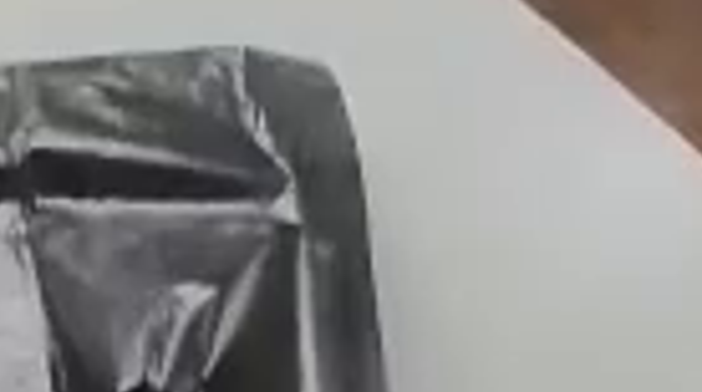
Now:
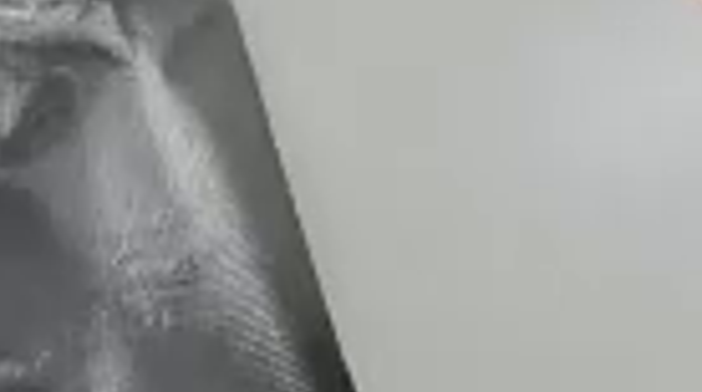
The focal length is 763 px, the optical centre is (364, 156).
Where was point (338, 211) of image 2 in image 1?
[476, 342]
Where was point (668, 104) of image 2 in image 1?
[681, 241]
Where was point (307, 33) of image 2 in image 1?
[422, 210]
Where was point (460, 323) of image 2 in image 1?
out of view
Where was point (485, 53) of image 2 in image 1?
[549, 215]
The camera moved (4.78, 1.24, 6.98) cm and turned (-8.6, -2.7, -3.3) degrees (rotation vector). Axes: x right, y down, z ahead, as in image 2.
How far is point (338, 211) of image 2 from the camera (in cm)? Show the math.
In image 1: (476, 342)
Lens distortion: small
Corrected for the turn = (476, 342) rotated by (8.6, 2.7, 3.3) degrees = (502, 232)
Parallax in x = 502 - 338 = 164 px
Pixels from centre = 502 - 364 = 138 px
Depth = (focal length · move right - pixels from centre · move ahead) / parallax = (763 · 4.78 - 138 · 6.98) / 164 = (3647.14 - 963.24) / 164 = 2683.9 / 164 = 16.4 cm
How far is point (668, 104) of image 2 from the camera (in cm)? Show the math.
In image 1: (681, 241)
Lens distortion: too large to triangulate
Depth by eye ≈ 20.0 cm
